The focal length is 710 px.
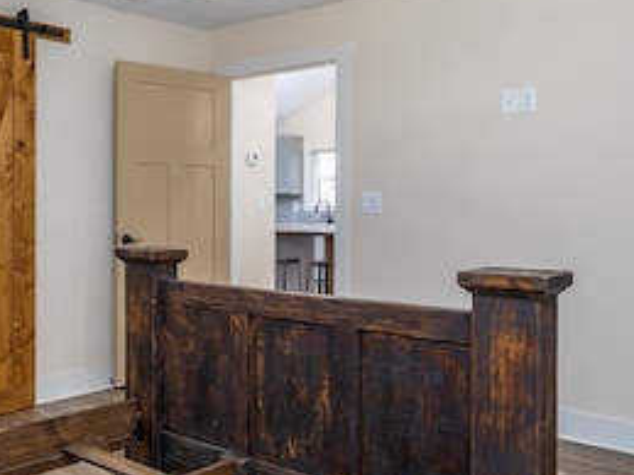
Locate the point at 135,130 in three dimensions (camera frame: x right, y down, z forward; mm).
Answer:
(-1133, -661, 4252)

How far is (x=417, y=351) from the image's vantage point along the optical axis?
1.97 m

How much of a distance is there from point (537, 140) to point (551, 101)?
0.65ft

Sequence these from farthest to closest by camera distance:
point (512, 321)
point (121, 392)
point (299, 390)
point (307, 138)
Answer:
point (307, 138)
point (121, 392)
point (299, 390)
point (512, 321)

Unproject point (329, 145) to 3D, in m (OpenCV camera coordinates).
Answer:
(0.11, -1.27, 9.80)

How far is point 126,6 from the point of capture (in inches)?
163

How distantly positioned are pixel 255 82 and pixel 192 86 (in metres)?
1.26

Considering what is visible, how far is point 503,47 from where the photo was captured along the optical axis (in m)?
3.71

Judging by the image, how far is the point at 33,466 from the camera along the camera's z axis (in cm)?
202

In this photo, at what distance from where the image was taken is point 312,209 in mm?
9625

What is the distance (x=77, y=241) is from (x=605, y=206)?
110 inches

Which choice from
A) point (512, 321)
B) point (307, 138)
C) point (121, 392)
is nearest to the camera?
point (512, 321)

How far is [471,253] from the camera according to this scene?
385 cm

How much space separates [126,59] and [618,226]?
289 centimetres

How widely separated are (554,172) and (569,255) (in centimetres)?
40

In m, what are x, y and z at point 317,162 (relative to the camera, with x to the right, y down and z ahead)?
(-0.06, -1.03, 9.77)

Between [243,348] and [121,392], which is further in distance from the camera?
[121,392]

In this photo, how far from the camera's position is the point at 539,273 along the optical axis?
5.85 ft

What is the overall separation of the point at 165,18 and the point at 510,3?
6.91 ft

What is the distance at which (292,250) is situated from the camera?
791cm

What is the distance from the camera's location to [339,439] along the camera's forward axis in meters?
2.09

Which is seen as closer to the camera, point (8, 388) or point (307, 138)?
point (8, 388)

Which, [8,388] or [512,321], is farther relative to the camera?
[8,388]
